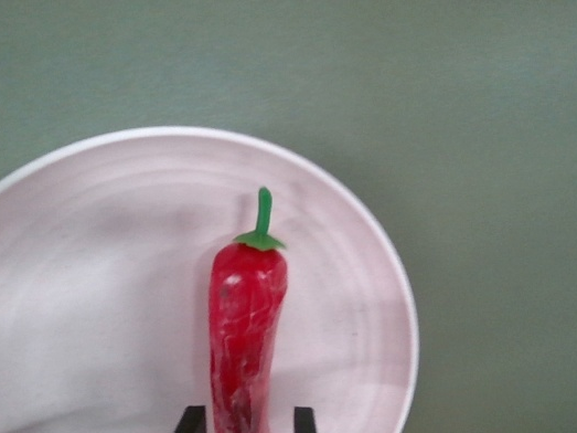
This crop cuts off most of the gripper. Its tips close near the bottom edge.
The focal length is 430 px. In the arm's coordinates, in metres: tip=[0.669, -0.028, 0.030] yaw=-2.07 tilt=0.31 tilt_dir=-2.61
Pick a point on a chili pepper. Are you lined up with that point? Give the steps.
Chili pepper: at (248, 271)
Spot straight below the gripper: (248, 430)
Offset right in the picture ≈ 0.002 m
Offset up in the picture ≈ 0.063 m
Picture right, in the arm's axes = (cos(yaw), sin(yaw)) = (cos(-2.07), sin(-2.07)) = (-0.479, -0.878)
Picture up, in the arm's axes = (-sin(yaw), cos(yaw)) = (0.878, -0.479)
Move = offset right * picture right + offset up * picture up = 0.002 * (-0.479, -0.878) + 0.063 * (0.878, -0.479) = (0.054, -0.032) m
New position = tip + move = (0.669, -0.028) + (0.054, -0.032) = (0.723, -0.060) m
Length of the move = sqrt(0.054^2 + (-0.032)^2) = 0.063 m
Lined up (within 0.02 m)? 0.063 >= 0.02, so no
